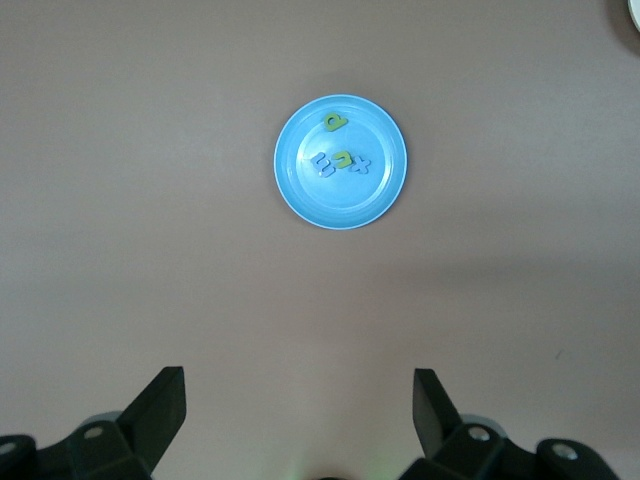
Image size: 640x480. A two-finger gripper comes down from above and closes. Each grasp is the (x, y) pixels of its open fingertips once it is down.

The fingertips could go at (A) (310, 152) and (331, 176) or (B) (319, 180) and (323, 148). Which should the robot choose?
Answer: B

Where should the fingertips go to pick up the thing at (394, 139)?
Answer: [[343, 135], [352, 182]]

